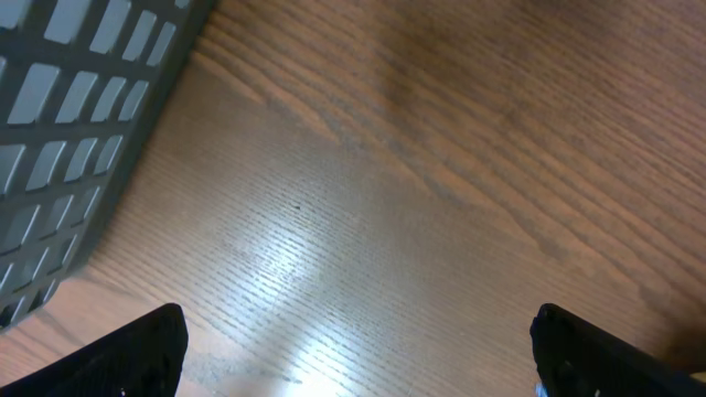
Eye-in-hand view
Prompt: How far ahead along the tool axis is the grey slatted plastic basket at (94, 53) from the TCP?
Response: Approx. 95 mm

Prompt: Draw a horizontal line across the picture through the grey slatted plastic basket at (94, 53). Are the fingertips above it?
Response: No

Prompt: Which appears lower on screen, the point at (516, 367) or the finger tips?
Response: The point at (516, 367)

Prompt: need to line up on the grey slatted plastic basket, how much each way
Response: Left by 113 mm; up by 61 mm

